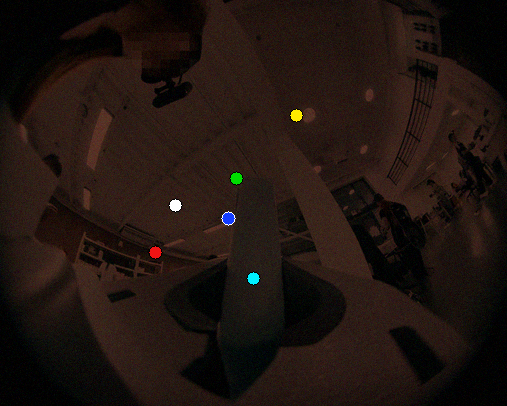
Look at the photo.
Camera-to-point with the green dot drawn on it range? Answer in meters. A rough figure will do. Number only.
2.4

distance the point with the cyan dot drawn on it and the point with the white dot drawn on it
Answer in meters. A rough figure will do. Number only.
3.3

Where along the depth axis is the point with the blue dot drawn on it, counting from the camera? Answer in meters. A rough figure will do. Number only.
3.4

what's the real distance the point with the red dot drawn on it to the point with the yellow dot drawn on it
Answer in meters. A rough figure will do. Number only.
8.1

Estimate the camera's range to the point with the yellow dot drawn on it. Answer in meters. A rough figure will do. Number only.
4.0

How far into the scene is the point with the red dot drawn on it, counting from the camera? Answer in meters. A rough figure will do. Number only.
4.0

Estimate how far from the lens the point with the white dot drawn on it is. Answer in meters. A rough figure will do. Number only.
2.7

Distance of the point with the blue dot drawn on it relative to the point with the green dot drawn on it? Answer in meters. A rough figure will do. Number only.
1.5

